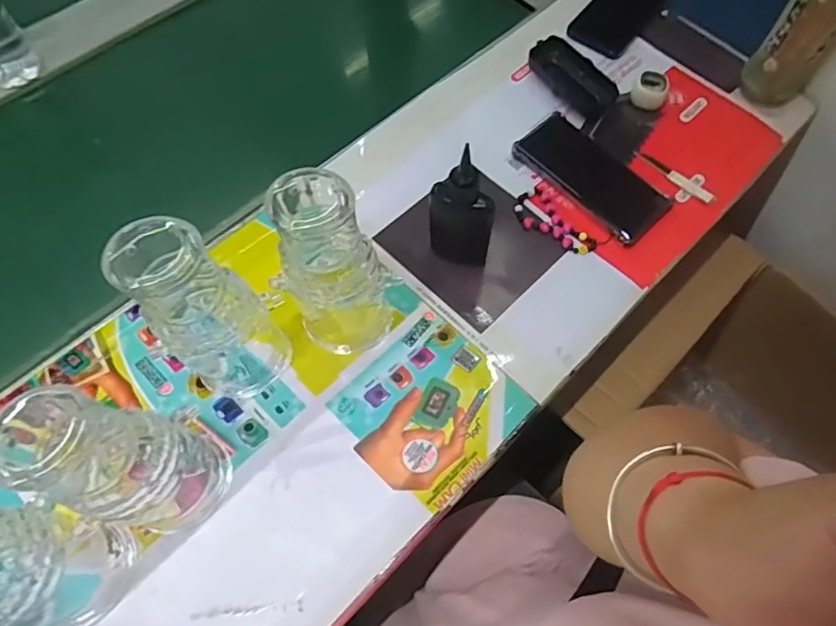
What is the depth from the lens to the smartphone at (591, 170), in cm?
55.5
